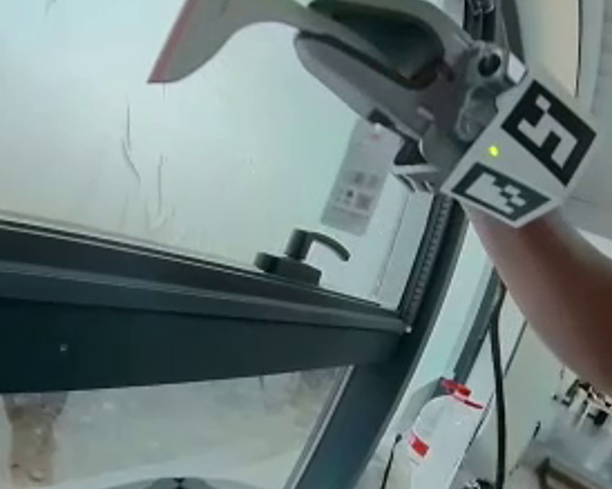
**How far away from the viewer does the white bottle at [432, 418] sit? I need it in inches. A rough figure will do. Digits only.**
57

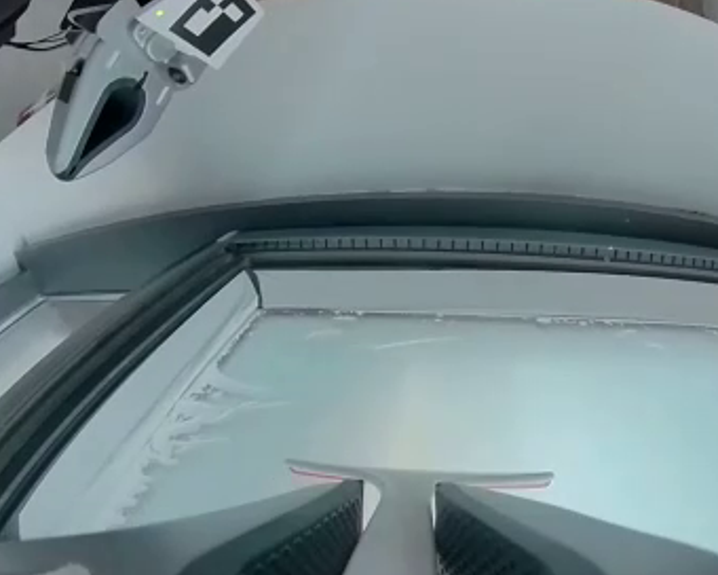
**How far away from the viewer does point [273, 559] sit? I need it in inches. A rough figure will do. Digits only.**
2

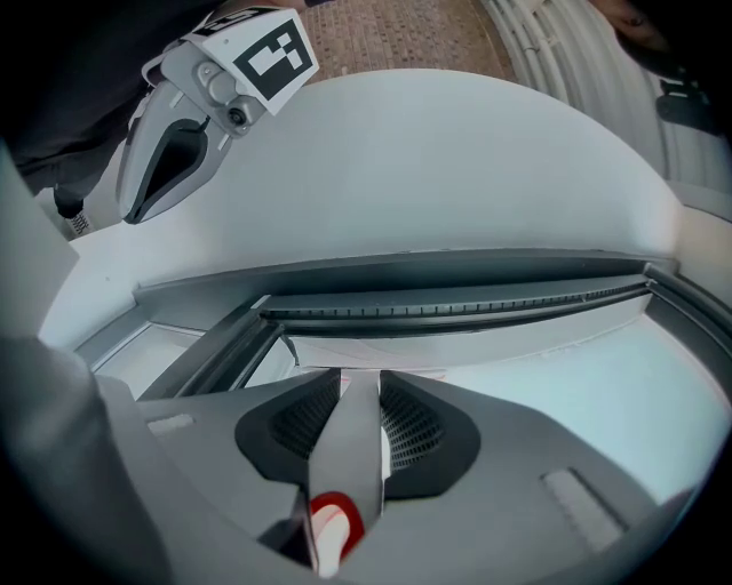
**How far away from the viewer does point [317, 328] sit? I need it in inches. A rough figure will do. Digits only.**
7

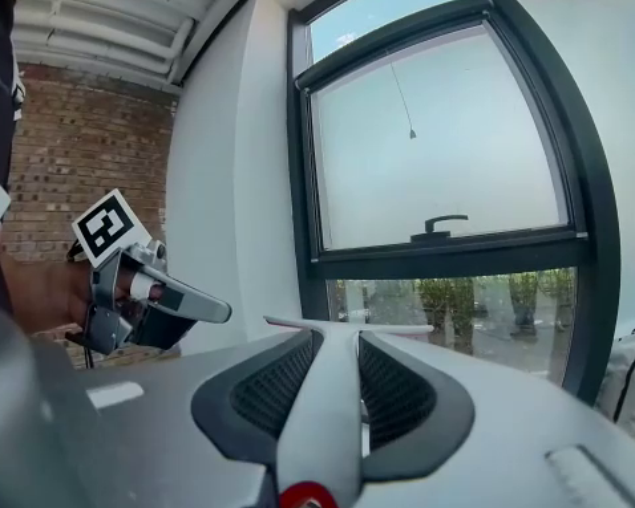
**How far away from the viewer does point [331, 256] sit? I need it in inches. A rough figure will do. Digits only.**
29

